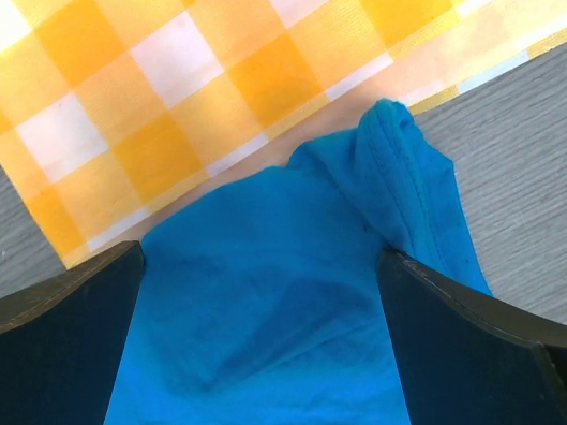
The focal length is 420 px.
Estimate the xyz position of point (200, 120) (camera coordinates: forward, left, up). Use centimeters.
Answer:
(15.5, 3.1, 3.4)

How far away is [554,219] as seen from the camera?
16.8 cm

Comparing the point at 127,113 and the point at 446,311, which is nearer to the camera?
the point at 446,311

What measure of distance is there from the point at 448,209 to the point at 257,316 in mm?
82

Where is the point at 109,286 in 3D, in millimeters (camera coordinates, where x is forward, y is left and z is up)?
(120, 51, -21)

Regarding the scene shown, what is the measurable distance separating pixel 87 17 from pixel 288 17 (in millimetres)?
73

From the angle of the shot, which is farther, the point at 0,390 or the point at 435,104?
the point at 435,104

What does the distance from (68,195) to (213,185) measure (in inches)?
2.26

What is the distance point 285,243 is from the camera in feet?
0.509

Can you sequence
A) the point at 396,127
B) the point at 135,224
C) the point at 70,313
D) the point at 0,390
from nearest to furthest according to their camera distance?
the point at 0,390 → the point at 70,313 → the point at 396,127 → the point at 135,224

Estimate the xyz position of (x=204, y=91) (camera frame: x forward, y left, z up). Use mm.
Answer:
(153, 29, 44)

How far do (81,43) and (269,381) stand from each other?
5.81 inches

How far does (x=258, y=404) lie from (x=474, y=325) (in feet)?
0.372

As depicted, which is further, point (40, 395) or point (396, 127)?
point (396, 127)

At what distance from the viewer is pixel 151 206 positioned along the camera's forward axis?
0.162 meters

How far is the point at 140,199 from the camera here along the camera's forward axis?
0.161 meters

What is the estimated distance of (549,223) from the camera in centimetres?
16.8

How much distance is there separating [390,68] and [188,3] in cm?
7.6

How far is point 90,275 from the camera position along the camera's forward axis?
10.9 centimetres

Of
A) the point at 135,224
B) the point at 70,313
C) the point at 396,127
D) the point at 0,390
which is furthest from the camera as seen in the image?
the point at 135,224

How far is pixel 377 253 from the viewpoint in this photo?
15.4cm

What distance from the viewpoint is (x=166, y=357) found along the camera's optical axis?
6.58 inches

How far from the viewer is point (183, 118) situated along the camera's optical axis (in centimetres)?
15.5
